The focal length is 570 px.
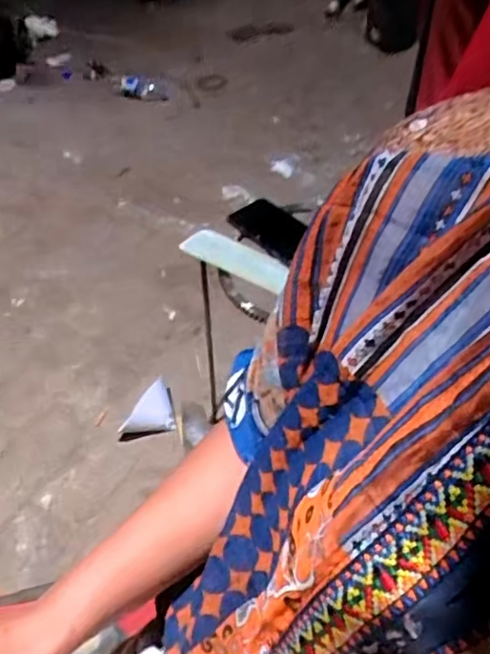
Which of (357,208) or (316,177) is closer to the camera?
(357,208)

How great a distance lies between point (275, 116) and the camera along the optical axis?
171.0 centimetres

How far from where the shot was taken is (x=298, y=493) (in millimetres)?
315

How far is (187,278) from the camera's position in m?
1.303

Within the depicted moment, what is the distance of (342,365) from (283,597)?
0.122 m

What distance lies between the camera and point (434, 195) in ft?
0.805

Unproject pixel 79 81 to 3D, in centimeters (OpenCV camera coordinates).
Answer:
(-56.7, -84.0, 195.0)

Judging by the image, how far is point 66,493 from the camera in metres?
1.012

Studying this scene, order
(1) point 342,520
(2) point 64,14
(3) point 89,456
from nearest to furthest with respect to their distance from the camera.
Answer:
(1) point 342,520
(3) point 89,456
(2) point 64,14

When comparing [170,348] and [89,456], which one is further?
[170,348]

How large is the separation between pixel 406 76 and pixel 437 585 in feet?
5.897

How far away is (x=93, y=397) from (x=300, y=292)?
35.86 inches

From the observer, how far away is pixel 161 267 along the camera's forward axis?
52.50 inches

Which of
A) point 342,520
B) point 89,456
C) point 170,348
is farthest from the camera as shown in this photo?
point 170,348

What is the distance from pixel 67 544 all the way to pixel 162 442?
232 mm

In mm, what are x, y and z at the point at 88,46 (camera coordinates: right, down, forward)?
(-518, -927, 1879)

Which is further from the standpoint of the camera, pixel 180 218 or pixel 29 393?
pixel 180 218

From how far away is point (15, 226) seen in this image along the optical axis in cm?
146.4

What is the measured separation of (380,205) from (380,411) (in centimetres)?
9.7

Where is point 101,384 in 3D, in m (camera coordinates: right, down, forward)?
(-0.292, 0.116, 1.166)

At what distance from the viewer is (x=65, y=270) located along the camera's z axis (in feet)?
4.489

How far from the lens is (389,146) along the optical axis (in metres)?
0.264

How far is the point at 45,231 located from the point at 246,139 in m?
0.646
